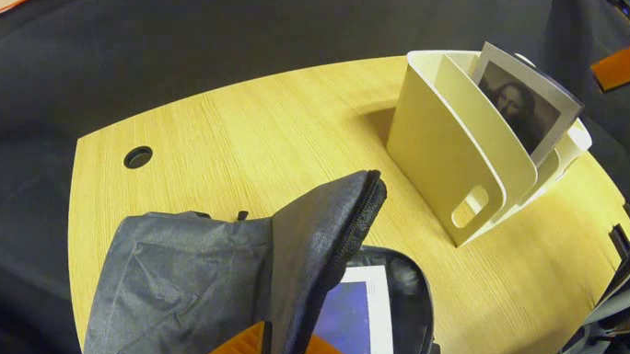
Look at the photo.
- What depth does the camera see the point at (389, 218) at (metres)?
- 0.403 m, roughly.
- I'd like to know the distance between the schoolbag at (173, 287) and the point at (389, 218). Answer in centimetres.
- Somewhere around 30.0 cm.
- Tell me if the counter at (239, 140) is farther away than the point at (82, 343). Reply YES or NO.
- YES.
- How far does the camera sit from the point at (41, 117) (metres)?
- About 0.354 m from the camera.
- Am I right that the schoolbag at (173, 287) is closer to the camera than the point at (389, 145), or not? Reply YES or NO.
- YES.
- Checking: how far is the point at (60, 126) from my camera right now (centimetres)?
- Maybe 40.0 cm.
